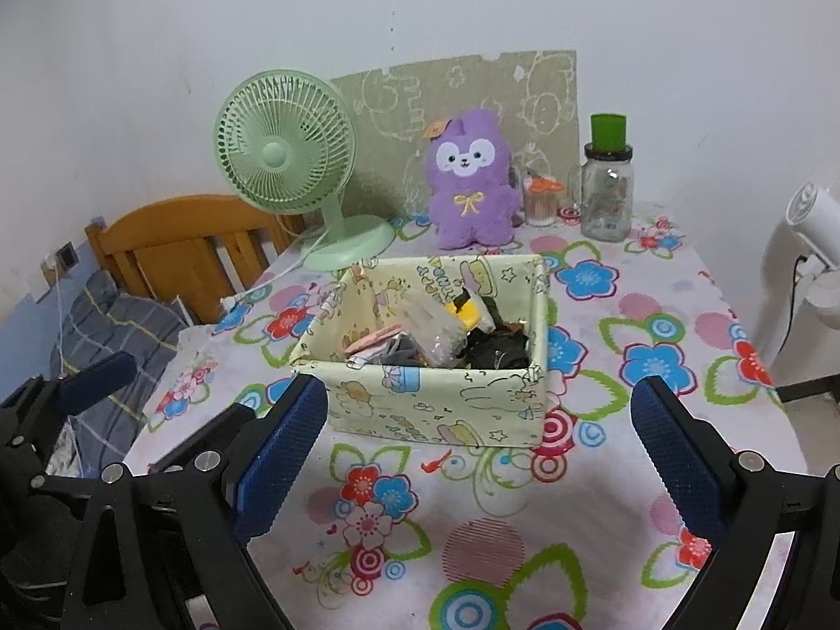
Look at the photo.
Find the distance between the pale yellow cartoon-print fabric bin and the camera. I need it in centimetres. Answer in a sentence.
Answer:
The pale yellow cartoon-print fabric bin sits 26.7 centimeters from the camera.
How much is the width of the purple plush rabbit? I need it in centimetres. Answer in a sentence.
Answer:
Side to side, the width of the purple plush rabbit is about 12.1 centimeters.
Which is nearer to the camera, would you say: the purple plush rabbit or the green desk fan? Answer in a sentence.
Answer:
When the purple plush rabbit and the green desk fan are compared by distance to the camera, the closer is the green desk fan.
